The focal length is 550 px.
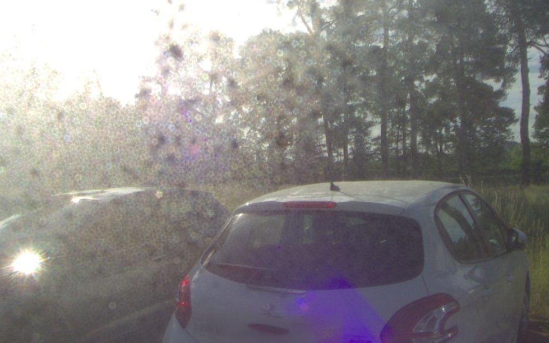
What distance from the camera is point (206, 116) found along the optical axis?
2491 inches

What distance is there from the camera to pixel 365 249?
8.89ft

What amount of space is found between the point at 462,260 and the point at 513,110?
52078 mm

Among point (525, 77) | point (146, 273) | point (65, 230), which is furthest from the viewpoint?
point (525, 77)

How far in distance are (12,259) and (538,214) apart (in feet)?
28.7

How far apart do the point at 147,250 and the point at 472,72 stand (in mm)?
53979

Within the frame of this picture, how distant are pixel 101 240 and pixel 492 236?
113 inches

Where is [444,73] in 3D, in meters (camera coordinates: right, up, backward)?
(13.85, 7.68, -46.64)

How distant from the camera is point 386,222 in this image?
2770mm

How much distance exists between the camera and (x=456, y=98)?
5428 cm

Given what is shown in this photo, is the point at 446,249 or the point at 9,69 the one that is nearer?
the point at 446,249

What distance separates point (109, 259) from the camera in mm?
4414

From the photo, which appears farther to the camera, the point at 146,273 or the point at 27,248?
the point at 146,273

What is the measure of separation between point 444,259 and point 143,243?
2.91 meters

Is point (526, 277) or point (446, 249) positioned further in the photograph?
point (526, 277)

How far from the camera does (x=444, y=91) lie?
53032 millimetres

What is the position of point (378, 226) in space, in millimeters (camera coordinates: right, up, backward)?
(521, -268, -2816)

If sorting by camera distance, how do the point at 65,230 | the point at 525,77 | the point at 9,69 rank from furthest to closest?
1. the point at 525,77
2. the point at 9,69
3. the point at 65,230

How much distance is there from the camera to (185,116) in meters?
63.6

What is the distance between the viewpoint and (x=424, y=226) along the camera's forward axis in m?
2.79

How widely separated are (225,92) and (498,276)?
52.6m

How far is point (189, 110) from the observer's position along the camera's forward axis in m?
60.8

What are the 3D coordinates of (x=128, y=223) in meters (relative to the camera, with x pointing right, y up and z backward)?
(-1.77, -0.60, -6.53)
